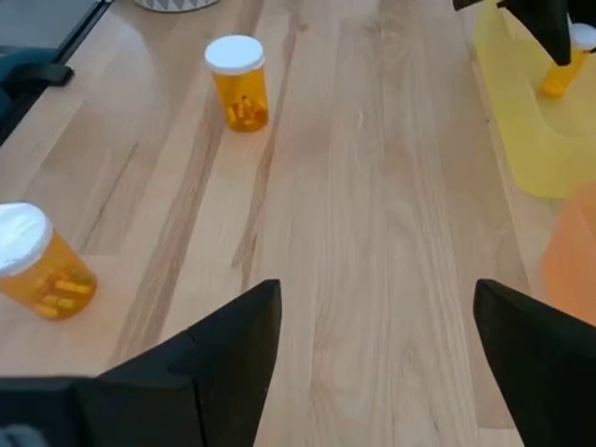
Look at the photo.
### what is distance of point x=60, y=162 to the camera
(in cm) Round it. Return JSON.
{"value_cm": 35}

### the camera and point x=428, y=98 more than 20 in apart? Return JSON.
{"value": false}

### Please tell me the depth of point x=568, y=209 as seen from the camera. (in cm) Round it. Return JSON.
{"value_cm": 22}

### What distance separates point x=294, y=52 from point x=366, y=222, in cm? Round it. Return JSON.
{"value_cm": 23}

